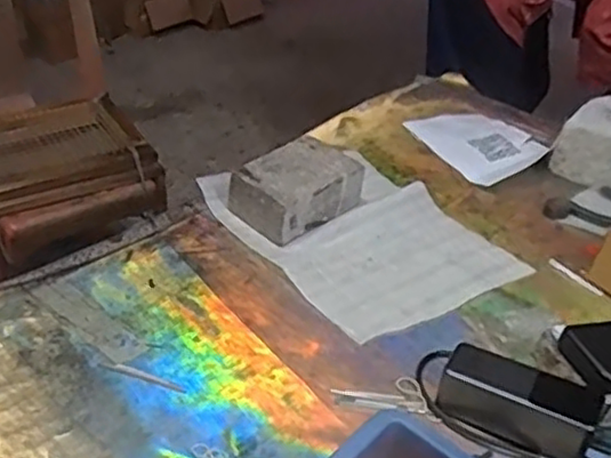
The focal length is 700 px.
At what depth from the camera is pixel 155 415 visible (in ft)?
2.030

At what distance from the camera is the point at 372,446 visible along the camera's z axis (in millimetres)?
552

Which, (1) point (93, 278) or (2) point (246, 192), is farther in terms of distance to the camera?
(2) point (246, 192)

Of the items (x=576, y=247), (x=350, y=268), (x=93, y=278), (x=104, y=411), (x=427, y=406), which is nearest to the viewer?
(x=104, y=411)

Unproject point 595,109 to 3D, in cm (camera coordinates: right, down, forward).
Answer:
(39.1, -16.1, 106.4)

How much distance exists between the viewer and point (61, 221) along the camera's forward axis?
1.112 metres

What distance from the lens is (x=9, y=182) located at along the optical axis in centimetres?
107.8

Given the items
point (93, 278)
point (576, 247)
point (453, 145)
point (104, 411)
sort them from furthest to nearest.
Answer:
point (453, 145), point (576, 247), point (93, 278), point (104, 411)

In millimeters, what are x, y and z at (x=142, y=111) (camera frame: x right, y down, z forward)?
(-482, -345, 2051)

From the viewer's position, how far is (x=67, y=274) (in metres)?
0.749

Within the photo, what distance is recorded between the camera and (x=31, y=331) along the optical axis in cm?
67.3

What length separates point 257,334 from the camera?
0.728m

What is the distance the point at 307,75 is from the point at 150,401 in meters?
2.090

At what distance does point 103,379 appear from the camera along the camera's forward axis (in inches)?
25.26

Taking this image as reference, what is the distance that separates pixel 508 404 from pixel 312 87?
205.5 centimetres

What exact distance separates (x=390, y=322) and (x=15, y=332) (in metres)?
0.393

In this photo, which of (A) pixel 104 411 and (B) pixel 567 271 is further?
(B) pixel 567 271

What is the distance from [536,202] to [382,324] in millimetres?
344

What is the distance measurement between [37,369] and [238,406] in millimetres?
196

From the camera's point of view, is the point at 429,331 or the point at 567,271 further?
the point at 567,271

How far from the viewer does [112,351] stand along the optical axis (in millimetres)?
674

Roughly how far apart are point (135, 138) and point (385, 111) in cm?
42.3

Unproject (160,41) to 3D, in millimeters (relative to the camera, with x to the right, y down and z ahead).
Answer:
(-495, -631, 2385)
